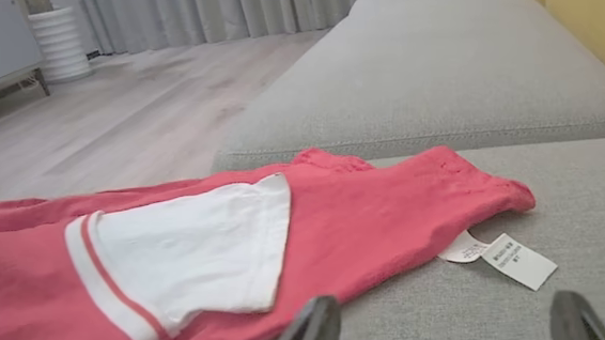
(1) What's the distance to the surface at (225,279) from the camera position?
Solution: 28.4 centimetres
(2) closer one? the surface at (536,330) / the surface at (158,292)
Solution: The surface at (536,330)
(3) I need to know which of the surface at (462,112) and the surface at (177,126) is farther from the camera.
Solution: The surface at (177,126)
(4) how far apart the surface at (536,330) and the surface at (462,112)
Solution: 43.1 centimetres
(5) How far is the surface at (86,26) from me, looking through this camera?
Solution: 407.7 centimetres
(6) How far apart, point to point, are the surface at (225,279) and the surface at (86,26)?
Solution: 413.0 centimetres
